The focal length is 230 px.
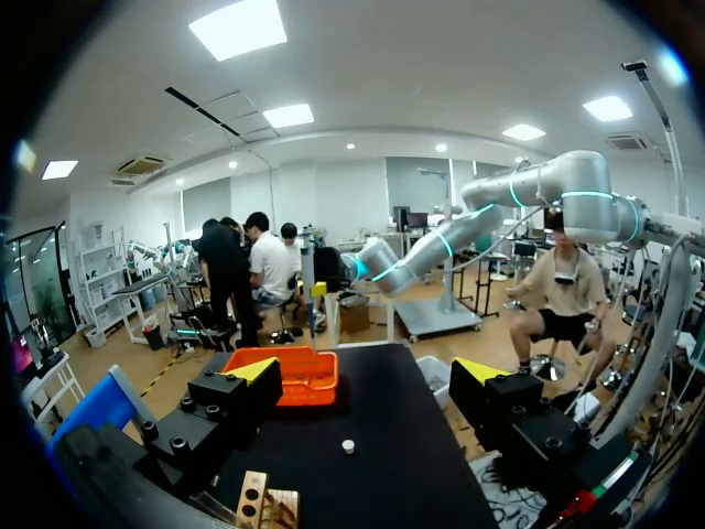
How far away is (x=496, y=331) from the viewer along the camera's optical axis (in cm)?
211.3

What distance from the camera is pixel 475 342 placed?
197.2 cm

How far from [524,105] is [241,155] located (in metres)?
4.523

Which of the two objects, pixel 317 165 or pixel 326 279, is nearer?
pixel 326 279

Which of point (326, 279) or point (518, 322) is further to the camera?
point (518, 322)

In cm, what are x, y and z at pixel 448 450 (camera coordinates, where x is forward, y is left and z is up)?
(33.4, -16.4, -33.6)

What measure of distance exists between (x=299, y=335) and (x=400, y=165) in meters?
4.491

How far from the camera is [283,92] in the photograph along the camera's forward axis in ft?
5.915

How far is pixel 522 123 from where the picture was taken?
242.3 cm

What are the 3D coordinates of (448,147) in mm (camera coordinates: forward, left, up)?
(3990, -1723, 2590)

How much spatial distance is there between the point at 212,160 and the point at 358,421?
4430mm

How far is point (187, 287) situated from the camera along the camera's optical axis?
1.804m

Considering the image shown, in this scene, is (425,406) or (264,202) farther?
(264,202)

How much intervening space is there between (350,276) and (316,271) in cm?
14.2

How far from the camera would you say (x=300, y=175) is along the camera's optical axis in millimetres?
4767

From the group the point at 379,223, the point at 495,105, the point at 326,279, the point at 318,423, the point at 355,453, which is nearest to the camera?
the point at 355,453

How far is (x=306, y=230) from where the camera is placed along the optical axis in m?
3.846

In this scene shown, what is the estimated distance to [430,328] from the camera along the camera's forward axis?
2.119 metres

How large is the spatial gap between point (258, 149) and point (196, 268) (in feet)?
7.755

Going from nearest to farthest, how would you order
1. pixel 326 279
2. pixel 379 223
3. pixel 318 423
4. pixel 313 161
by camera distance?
pixel 318 423
pixel 326 279
pixel 313 161
pixel 379 223

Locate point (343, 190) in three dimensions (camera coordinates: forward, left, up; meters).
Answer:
(5.030, 0.458, 1.925)

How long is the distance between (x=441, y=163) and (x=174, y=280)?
5.916 metres

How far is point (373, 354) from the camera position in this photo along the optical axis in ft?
2.306
